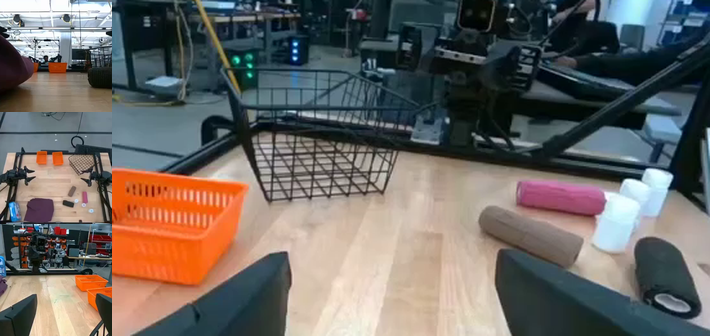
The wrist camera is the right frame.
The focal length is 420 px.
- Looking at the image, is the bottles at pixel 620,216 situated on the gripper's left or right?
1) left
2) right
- 2
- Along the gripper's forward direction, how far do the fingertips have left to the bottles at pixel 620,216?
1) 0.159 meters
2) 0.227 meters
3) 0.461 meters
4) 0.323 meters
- 4
